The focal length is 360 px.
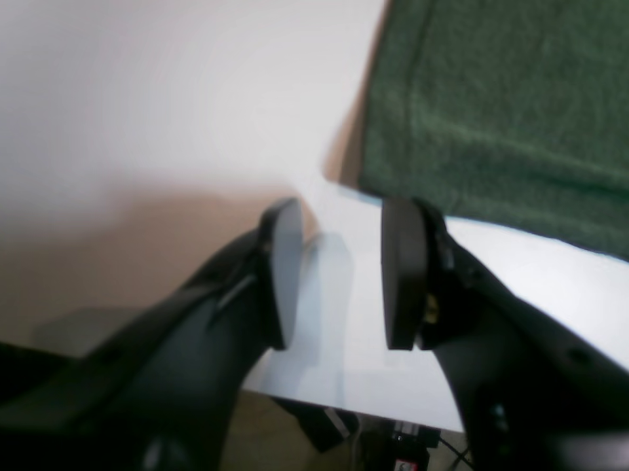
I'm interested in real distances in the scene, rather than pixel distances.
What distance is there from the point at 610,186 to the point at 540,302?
0.06 metres

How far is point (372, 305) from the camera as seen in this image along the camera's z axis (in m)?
0.15

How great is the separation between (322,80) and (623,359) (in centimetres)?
18.0

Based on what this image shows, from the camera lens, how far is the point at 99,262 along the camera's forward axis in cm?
14.9

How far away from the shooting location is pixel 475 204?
0.14m

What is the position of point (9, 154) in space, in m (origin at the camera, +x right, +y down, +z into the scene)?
(-0.119, -0.032, 0.151)

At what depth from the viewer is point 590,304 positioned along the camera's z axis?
0.477ft

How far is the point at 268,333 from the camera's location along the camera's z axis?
9.7cm

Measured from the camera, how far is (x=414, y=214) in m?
0.09

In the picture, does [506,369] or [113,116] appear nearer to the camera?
[506,369]

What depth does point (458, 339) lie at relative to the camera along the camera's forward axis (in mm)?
79

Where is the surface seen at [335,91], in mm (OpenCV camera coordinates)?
(9, -60, 149)

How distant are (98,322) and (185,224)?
2.03 inches

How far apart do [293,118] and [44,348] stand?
0.442 ft

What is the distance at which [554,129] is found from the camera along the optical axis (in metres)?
0.14

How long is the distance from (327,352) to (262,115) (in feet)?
0.33

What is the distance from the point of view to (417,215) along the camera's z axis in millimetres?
90

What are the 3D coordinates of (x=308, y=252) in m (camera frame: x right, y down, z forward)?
(-0.002, 0.007, 0.148)

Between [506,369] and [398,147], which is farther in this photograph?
[398,147]

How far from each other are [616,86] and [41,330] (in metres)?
0.26
